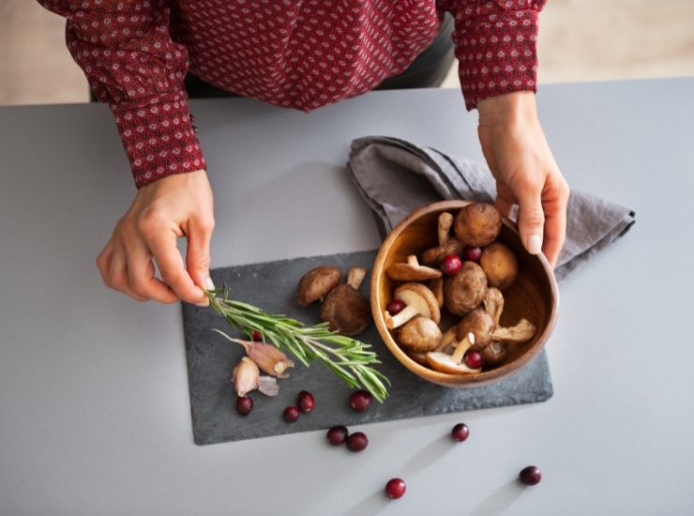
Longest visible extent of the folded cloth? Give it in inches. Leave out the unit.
11.8
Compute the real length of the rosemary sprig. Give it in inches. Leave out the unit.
7.7
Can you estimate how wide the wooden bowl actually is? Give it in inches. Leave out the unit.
7.3
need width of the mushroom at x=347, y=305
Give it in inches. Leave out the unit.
1.9
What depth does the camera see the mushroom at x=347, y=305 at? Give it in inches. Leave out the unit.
40.1
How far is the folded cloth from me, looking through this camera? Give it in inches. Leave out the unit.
42.1
